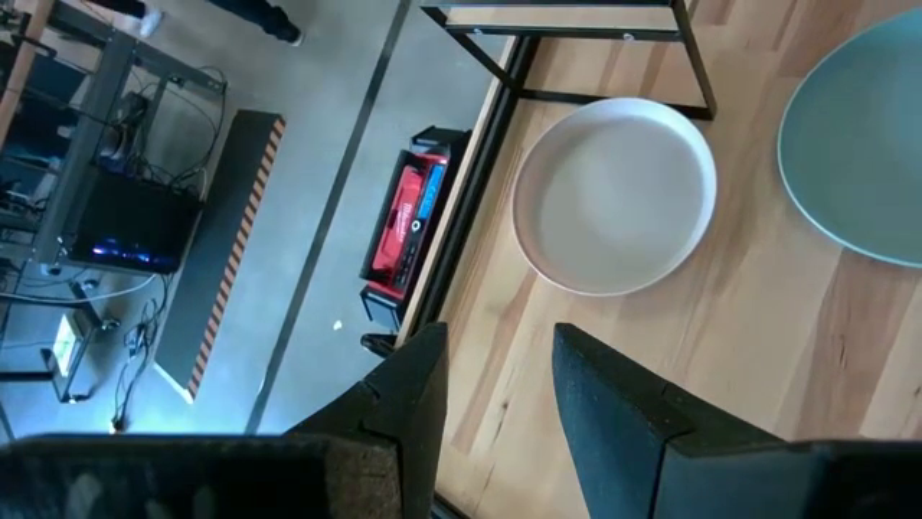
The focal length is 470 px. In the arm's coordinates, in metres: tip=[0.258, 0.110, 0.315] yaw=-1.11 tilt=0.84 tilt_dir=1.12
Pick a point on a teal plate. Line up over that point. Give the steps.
Teal plate: pixel (850, 137)
Going straight down, the gripper lands at: (708, 382)
Gap right in the image ≈ 0.121 m
Gap up in the image ≈ 0.173 m
Image right, in the arm's axes = (cos(yaw), sin(yaw)) = (cos(-1.11), sin(-1.11)) = (0.445, -0.896)
Image up, in the arm's axes = (-sin(yaw), cos(yaw)) = (0.896, 0.445)
Move = gap right × image right + gap up × image up = 0.121 × (0.445, -0.896) + 0.173 × (0.896, 0.445) = (0.209, -0.031) m
Target = tip + move = (0.258, 0.110) + (0.209, -0.031) = (0.467, 0.079) m
Length of the move = √(0.209² + (-0.031)²) = 0.211 m
Lined up before the move (within 0.02 m)? 0.211 ≥ 0.02, so no
